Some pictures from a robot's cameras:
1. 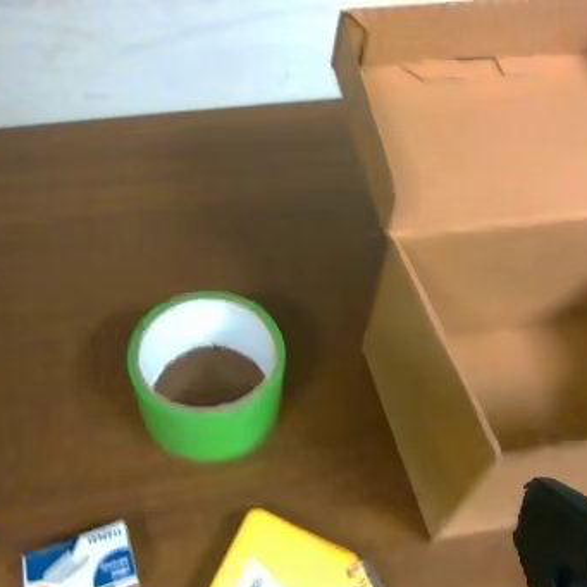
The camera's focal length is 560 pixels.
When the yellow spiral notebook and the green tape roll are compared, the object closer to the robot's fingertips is the yellow spiral notebook.
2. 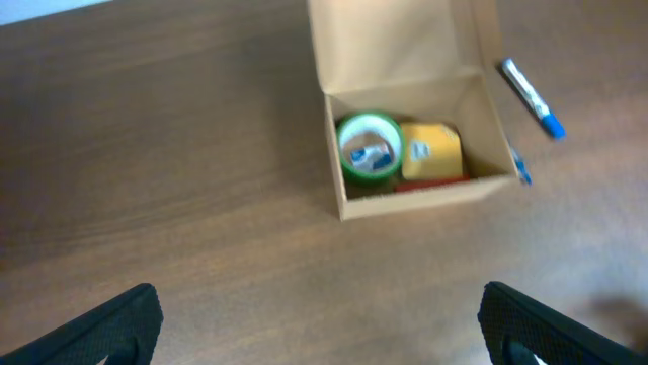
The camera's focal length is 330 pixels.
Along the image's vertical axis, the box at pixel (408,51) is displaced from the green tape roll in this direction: up.
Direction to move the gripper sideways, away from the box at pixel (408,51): left.
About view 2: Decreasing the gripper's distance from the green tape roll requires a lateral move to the right.
